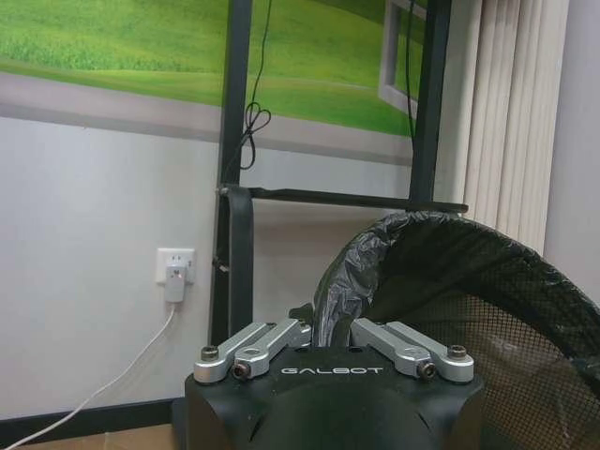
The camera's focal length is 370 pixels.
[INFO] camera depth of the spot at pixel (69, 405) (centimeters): 82.2
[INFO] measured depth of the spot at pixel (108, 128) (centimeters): 79.3
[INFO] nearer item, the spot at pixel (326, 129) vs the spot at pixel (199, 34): spot at pixel (199, 34)
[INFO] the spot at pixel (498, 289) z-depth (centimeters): 28.0
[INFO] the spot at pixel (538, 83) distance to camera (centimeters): 105.8
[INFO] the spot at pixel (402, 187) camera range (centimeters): 110.2
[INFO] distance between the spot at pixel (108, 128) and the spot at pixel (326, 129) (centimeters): 52.5
